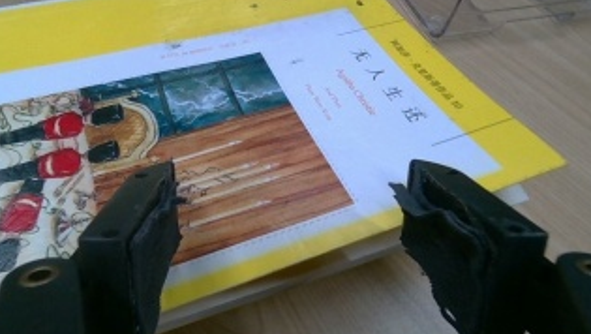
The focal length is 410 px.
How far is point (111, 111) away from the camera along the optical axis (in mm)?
140

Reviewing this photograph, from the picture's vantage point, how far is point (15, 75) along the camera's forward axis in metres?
0.143

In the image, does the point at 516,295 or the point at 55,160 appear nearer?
the point at 516,295

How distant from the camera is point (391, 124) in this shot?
14.8 centimetres

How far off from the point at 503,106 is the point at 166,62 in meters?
0.191

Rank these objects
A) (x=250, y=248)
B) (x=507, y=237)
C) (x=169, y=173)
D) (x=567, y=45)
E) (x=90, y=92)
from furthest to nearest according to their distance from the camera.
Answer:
(x=567, y=45)
(x=90, y=92)
(x=250, y=248)
(x=169, y=173)
(x=507, y=237)

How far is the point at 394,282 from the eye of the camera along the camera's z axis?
176 millimetres

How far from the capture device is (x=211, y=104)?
0.147m

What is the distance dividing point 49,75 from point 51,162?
0.130 feet

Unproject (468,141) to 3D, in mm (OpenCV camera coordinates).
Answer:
(59, -9, 145)

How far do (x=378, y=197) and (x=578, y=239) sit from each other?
0.130m

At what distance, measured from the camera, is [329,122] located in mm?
147

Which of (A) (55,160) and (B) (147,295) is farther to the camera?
(A) (55,160)

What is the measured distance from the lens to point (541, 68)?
266 millimetres

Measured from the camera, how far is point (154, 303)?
0.075 meters

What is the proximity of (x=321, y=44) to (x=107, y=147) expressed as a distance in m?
0.093

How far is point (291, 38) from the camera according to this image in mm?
169

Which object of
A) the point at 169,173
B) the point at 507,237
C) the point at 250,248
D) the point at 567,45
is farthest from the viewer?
the point at 567,45

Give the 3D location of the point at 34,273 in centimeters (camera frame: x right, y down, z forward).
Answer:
(-4.2, 1.7, 6.2)

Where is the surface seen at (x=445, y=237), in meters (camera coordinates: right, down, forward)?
(0.029, 0.014, 0.084)

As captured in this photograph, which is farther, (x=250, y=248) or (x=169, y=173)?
(x=250, y=248)

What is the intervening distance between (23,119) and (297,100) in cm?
9.7

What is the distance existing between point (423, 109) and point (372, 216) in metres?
0.055
